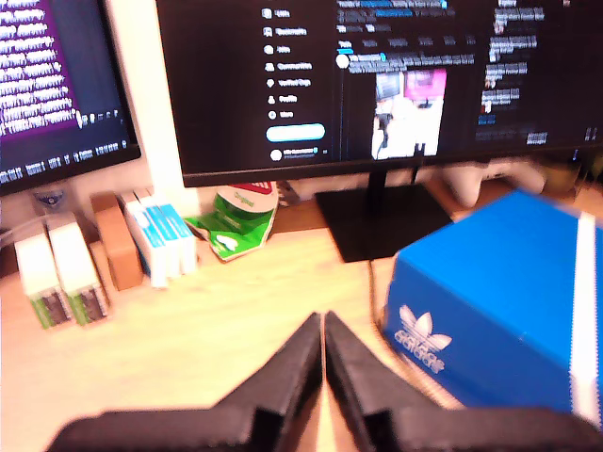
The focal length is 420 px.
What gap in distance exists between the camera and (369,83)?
47.2 centimetres

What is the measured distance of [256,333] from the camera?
17.82 inches

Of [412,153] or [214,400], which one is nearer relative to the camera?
[214,400]

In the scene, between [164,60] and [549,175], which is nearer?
[164,60]

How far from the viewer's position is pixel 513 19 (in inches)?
18.45

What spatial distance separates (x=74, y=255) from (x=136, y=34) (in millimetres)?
250

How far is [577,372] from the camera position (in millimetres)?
279

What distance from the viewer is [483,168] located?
0.682 meters

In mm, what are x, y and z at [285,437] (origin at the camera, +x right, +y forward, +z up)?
(-5, 75, -36)

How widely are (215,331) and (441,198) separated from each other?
42.6cm

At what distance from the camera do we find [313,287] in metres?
0.512

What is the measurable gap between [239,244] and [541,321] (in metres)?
0.367

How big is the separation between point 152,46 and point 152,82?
3.9 cm

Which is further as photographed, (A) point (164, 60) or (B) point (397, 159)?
(B) point (397, 159)

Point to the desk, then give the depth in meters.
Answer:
[208,330], 0.455 meters

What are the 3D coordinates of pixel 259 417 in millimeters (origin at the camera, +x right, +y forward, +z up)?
(-7, 59, -25)

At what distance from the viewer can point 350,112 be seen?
48.3cm

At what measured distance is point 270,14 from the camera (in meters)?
0.417
